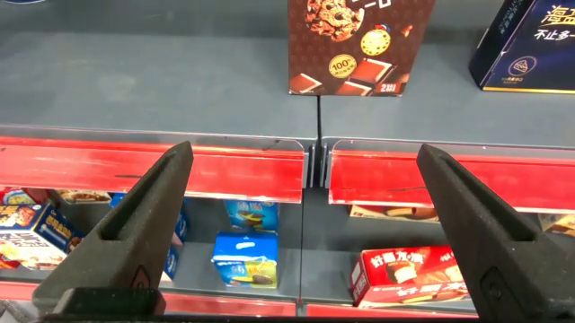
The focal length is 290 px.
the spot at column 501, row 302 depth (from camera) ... 78 millimeters
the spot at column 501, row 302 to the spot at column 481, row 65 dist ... 228 millimeters
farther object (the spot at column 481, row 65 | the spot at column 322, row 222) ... the spot at column 322, row 222
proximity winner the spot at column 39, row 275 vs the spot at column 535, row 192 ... the spot at column 535, row 192
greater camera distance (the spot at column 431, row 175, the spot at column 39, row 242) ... the spot at column 39, row 242
